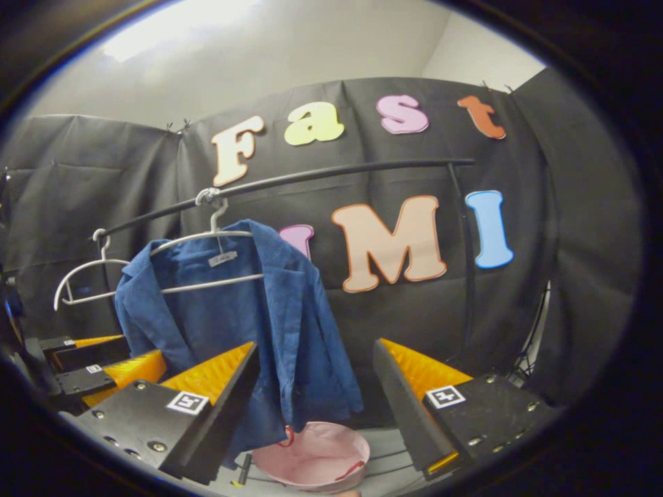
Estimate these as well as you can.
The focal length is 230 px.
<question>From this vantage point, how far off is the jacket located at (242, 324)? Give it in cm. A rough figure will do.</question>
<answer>around 38 centimetres</answer>
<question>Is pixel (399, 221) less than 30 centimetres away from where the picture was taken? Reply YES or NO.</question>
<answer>NO</answer>
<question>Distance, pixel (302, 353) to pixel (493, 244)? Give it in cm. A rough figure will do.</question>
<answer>around 72 centimetres</answer>
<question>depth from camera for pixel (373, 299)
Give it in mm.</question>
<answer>around 712 millimetres</answer>
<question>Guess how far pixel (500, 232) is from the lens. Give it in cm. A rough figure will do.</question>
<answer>around 62 centimetres</answer>
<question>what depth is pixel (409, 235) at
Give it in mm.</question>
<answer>around 671 millimetres</answer>
